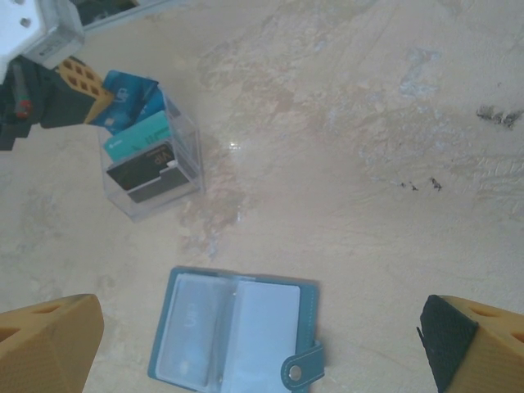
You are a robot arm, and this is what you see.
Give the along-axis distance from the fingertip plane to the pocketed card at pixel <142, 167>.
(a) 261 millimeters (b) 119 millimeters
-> a
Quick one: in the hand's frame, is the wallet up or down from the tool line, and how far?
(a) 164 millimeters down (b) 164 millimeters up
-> a
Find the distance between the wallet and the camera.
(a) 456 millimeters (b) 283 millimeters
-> b
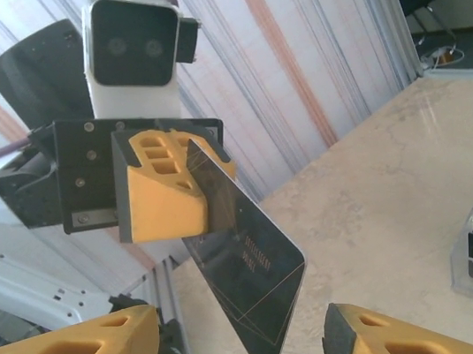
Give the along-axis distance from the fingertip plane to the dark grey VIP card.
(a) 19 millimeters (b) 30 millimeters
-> a
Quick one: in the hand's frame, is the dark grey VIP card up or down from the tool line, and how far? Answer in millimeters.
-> 4 millimeters up
